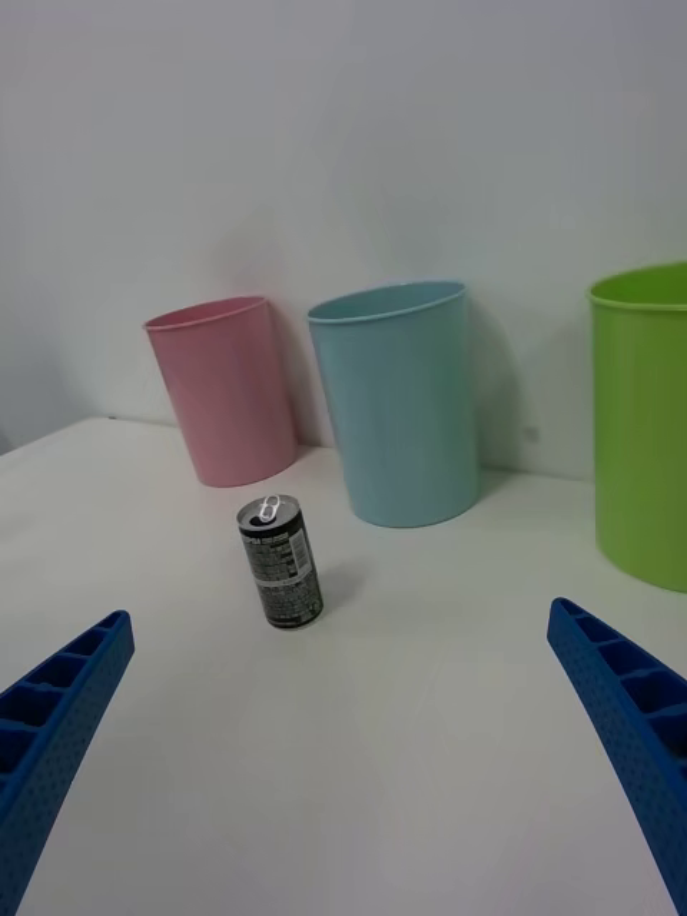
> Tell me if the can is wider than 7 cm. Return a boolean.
false
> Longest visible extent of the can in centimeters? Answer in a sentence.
Based on the photo, the length of the can is estimated at 11.4 cm.
